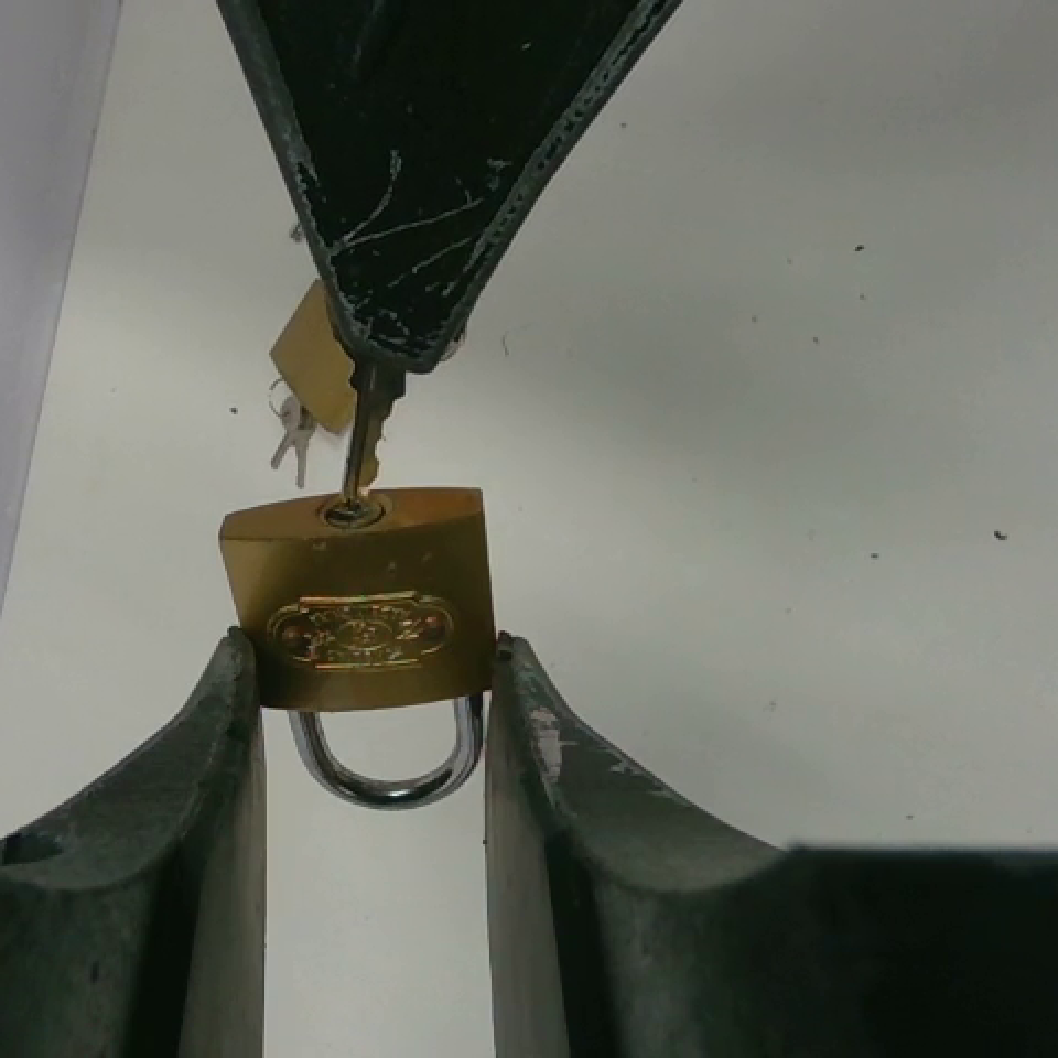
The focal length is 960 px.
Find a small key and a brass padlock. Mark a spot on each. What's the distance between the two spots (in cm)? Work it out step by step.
Small key: at (296, 417), depth ~ 51.5 cm
Brass padlock: at (360, 596), depth ~ 13.4 cm
Offset in the image plane ~ 8.7 cm
Depth offset = 51.5 - 13.4 = 38.1 cm
Distance = sqrt(offset in the image plane**2 + depth offset**2) = sqrt(8.7**2 + 38.1**2) = 39.1 cm
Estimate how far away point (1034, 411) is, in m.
0.301
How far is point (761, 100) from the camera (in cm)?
36.1
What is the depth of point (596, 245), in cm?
40.6
